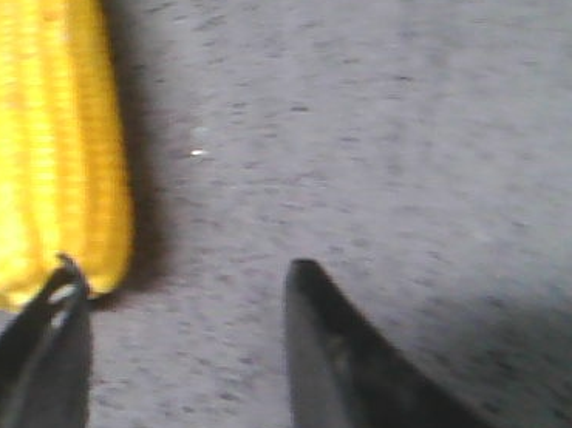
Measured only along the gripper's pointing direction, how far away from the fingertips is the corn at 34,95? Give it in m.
0.110 metres.
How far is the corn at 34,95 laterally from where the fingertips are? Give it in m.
0.043 metres to the left.
